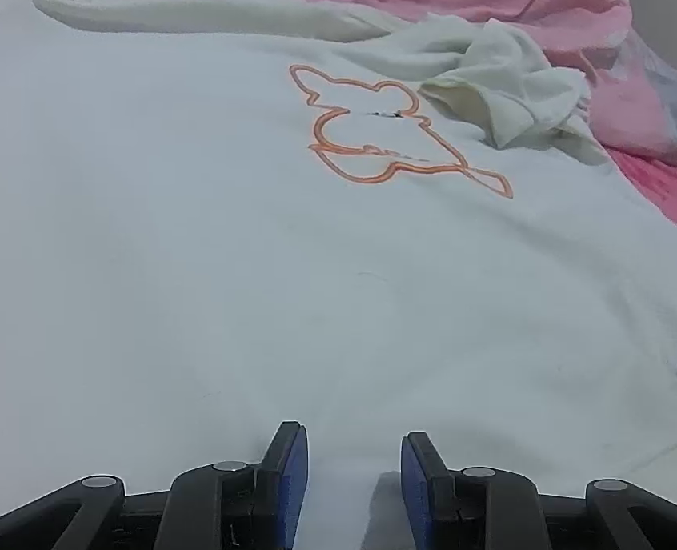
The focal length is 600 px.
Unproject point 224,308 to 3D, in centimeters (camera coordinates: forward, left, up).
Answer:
(19.6, 3.8, -1.1)

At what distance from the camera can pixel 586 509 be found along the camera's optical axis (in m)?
0.090

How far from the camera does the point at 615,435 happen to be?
198mm

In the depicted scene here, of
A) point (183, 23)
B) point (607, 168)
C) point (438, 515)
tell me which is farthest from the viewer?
point (607, 168)

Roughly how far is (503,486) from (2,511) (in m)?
0.103

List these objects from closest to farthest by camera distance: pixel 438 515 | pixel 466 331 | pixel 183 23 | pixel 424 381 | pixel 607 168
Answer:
pixel 438 515
pixel 424 381
pixel 466 331
pixel 183 23
pixel 607 168

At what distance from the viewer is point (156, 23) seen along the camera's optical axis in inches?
15.36

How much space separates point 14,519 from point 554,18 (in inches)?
29.10

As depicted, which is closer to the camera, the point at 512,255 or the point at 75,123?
the point at 75,123

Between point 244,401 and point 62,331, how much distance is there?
0.185ft

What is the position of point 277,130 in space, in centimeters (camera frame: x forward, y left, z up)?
(32.3, 3.4, 7.9)

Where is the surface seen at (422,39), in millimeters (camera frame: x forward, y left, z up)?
(532, -77, 222)

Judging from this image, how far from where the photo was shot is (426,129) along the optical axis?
0.408 metres

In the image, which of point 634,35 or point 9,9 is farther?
point 634,35

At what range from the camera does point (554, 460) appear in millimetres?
180

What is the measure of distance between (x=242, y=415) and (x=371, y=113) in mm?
288

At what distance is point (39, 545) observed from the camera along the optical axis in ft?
0.255

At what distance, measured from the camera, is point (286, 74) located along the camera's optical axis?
0.403 m

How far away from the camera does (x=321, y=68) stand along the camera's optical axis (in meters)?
0.444

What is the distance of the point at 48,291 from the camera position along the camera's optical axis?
16.7 centimetres

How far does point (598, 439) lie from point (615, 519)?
0.417 ft

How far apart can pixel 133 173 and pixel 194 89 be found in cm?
11.4

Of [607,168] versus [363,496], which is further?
[607,168]
